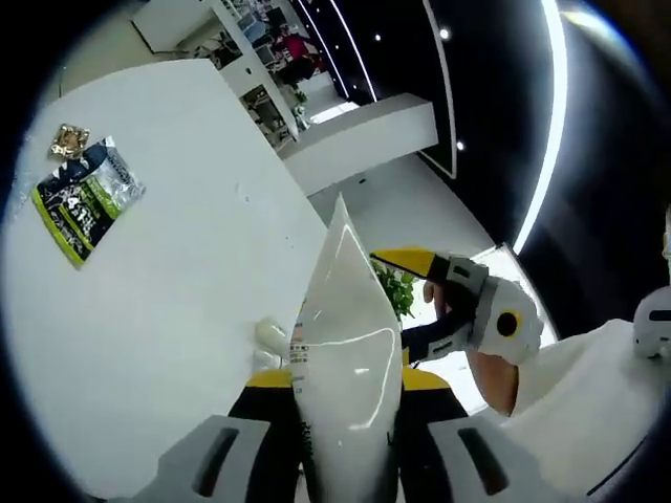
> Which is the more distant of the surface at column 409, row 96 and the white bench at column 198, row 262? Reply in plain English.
In terms of distance to the camera, between the surface at column 409, row 96 and the white bench at column 198, row 262 the larger belongs to the surface at column 409, row 96.
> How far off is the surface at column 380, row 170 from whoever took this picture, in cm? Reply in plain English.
From where the picture was taken, the surface at column 380, row 170 is about 366.8 centimetres away.
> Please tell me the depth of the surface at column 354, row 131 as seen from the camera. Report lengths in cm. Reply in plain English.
In camera coordinates, the surface at column 354, row 131 has a depth of 234.7 centimetres.
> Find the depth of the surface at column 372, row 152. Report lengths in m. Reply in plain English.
Looking through the camera, the surface at column 372, row 152 is about 2.630 metres away.
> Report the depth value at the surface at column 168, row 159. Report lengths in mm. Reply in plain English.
Relative to the camera, the surface at column 168, row 159 sits at a depth of 254 millimetres.
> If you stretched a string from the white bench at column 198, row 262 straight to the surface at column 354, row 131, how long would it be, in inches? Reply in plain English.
The white bench at column 198, row 262 and the surface at column 354, row 131 are 104.4 inches apart.
